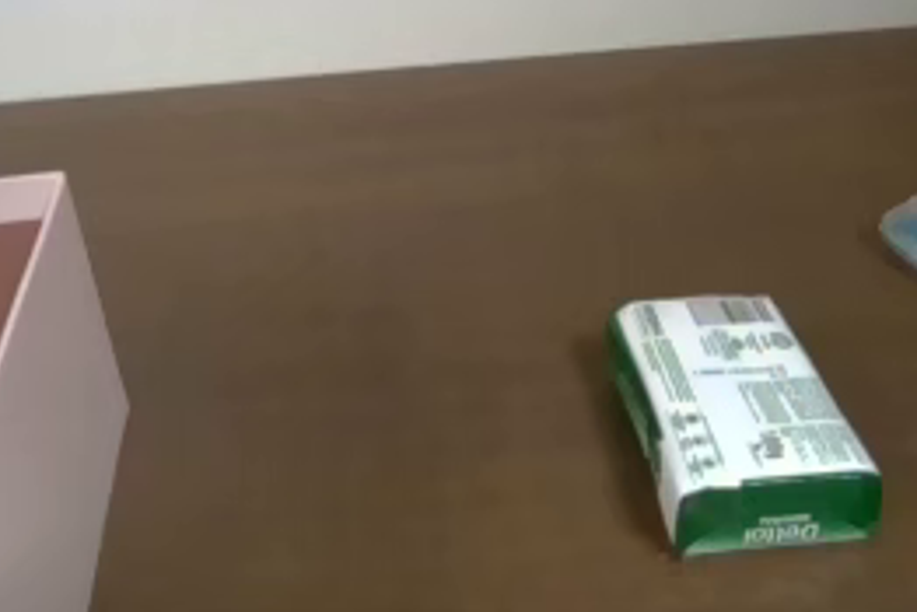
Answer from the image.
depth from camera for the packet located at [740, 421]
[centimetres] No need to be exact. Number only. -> 32
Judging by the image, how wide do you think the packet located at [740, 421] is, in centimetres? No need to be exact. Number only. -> 6
